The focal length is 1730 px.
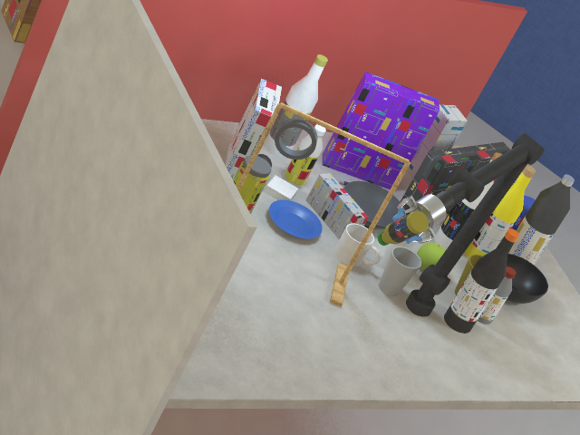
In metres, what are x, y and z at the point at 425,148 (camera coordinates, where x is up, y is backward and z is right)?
(0.188, -4.703, 0.368)

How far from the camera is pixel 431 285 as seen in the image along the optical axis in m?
4.195

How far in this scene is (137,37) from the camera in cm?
381.1

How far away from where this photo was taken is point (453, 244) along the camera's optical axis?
416.5cm

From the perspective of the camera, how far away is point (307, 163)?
4.413 meters

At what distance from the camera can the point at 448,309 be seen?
168.37 inches

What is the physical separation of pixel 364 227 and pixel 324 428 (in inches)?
36.64

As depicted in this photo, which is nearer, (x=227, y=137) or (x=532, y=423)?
(x=227, y=137)

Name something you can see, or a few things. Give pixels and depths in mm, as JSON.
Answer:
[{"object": "bowl", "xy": [372, 201], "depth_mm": 4549}, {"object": "bottle", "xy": [501, 217], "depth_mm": 4451}]

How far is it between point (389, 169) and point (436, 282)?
51.4 centimetres

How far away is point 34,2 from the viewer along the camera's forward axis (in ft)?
19.210

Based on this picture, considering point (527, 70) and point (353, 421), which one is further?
point (527, 70)

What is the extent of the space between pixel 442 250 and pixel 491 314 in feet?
0.678

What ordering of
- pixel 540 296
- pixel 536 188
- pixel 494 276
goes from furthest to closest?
1. pixel 536 188
2. pixel 540 296
3. pixel 494 276

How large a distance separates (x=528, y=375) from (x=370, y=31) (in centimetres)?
108.4

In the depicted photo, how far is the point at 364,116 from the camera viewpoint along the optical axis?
4.510 meters

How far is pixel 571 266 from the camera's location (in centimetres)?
628.6

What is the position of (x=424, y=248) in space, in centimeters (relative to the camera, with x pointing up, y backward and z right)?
(-7.9, -437.9, 34.1)
